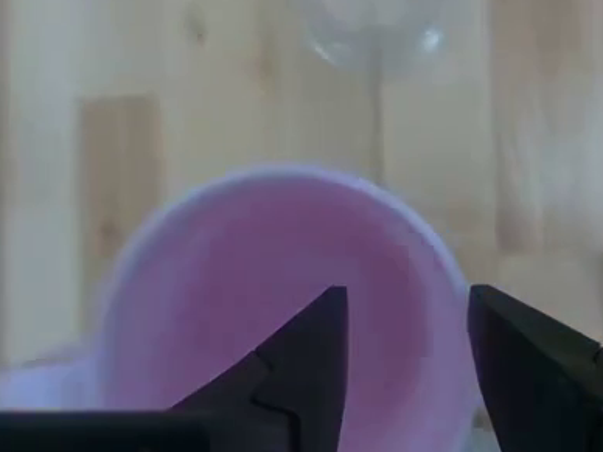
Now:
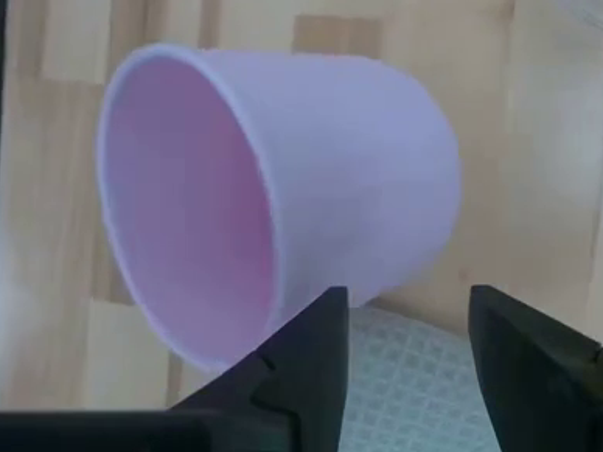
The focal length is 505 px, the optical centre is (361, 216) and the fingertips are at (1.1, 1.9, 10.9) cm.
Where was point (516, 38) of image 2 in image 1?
[280, 88]
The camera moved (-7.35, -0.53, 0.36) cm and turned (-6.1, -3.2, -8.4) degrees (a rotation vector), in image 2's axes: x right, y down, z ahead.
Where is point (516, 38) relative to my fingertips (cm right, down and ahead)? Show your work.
Match in image 1: (280, 88)
Lens distortion: small
Corrected for the turn = (280, 88) rotated by (6.1, 3.2, 8.4) degrees = (330, 21)
Shift in x = 330 − 516 = -186 px
Pixels from centre = 330 − 361 = -31 px
Depth = (focal length × move right − pixels from centre × move ahead) ÷ shift = (505 × (-7.35) − (-31) × 0.36) ÷ (-186) = (-3711.75 − (-11.16)) ÷ (-186) = -3700.59 ÷ (-186) = 19.9 cm
Right of the camera = (x − centre x) × depth ÷ focal length = (516 − 361) × 19.9 ÷ 505 = 6.1 cm
Down from the camera = (y − centre y) × depth ÷ focal length = (38 − 216) × 19.9 ÷ 505 = -7.0 cm
From the fingertips = (right, down, depth) − fingertips = (6.1, -7.0, 19.9) − (1.1, 1.9, 10.9) = (5.0, -8.9, 9.0) cm
Between the fingers? no
